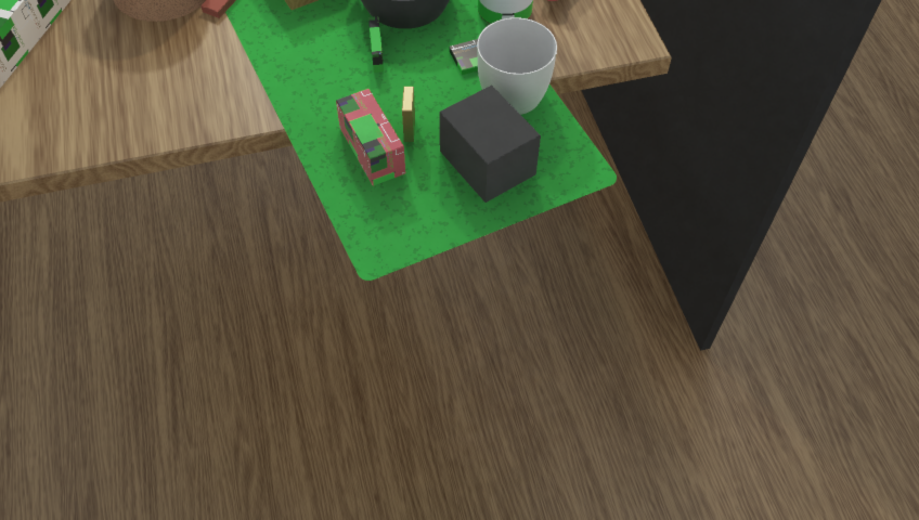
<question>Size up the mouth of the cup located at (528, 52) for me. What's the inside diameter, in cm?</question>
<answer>8.3</answer>
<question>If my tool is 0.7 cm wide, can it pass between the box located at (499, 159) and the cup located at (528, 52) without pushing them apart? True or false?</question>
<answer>True.</answer>
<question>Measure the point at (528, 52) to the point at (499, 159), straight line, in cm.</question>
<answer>18.7</answer>
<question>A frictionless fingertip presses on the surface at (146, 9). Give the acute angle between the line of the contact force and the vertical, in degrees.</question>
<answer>87</answer>
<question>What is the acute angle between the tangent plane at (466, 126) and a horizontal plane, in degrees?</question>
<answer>0</answer>
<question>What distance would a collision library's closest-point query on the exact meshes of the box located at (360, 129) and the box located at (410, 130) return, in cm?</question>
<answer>1.7</answer>
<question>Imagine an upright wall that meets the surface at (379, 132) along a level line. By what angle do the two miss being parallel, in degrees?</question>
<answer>90</answer>
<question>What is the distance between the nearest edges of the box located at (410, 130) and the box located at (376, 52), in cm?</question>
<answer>7.5</answer>
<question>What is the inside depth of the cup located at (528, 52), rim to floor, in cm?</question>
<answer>7.2</answer>
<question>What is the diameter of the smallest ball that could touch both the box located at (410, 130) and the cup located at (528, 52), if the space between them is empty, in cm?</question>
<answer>7.4</answer>
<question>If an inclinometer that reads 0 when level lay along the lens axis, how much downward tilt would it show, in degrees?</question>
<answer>57</answer>
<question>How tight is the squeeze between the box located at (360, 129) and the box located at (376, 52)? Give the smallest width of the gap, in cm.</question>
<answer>6.7</answer>
